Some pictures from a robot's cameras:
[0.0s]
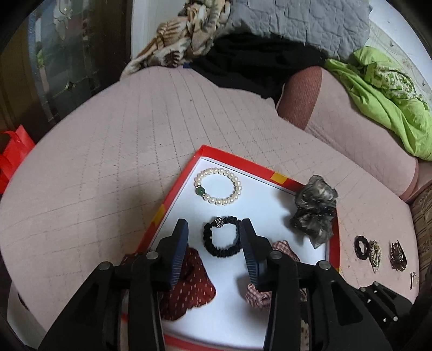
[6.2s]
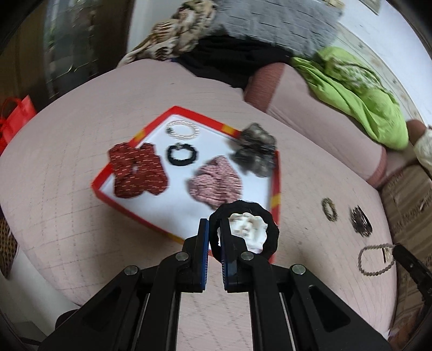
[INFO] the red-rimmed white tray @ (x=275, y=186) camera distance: 11.7 inches
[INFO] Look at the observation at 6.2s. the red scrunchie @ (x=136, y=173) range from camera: 7.9 inches
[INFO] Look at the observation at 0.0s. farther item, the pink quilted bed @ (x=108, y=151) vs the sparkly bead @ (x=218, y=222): the pink quilted bed
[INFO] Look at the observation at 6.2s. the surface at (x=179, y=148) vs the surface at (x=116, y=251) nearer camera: the surface at (x=116, y=251)
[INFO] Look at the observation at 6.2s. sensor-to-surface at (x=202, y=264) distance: 3.0 inches
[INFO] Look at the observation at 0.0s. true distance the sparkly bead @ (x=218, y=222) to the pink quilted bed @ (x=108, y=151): 9.1 inches
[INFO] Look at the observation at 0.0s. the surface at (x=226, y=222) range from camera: 8.2 inches
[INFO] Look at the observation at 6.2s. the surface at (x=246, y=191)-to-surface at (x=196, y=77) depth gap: 9.6 inches
